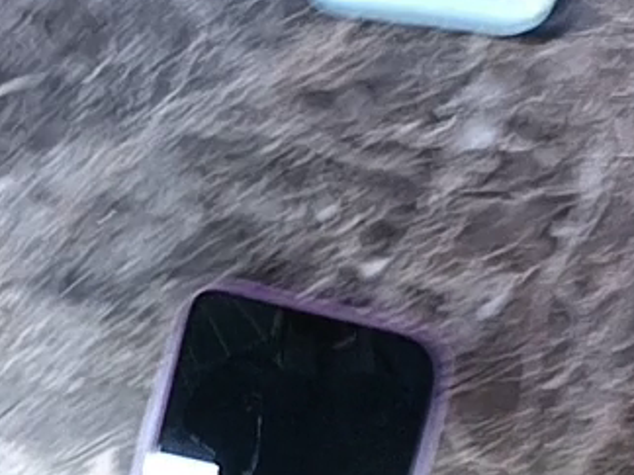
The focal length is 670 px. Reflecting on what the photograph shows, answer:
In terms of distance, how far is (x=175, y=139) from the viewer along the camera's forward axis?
0.196 metres

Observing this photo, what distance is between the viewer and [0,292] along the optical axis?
0.618 ft

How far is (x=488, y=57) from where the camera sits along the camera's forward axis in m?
0.202

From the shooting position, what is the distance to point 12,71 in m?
0.197

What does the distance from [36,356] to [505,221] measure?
0.146 meters

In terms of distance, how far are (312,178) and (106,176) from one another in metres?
0.062

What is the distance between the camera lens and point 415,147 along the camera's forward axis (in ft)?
0.650

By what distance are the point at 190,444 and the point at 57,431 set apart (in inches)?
1.84

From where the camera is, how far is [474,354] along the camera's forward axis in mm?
191

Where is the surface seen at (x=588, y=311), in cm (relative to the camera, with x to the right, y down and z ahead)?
(8.3, 2.2, 19.4)

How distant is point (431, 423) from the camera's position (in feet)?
0.563

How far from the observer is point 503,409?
18.9 centimetres

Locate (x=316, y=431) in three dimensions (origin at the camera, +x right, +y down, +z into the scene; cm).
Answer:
(0.0, 5.0, 17.0)

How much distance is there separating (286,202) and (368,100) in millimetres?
40

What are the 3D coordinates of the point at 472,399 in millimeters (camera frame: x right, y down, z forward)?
(46, 47, 189)

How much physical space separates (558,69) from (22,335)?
18.7 centimetres

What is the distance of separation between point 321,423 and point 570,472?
0.082m

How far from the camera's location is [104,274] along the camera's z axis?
19.0cm
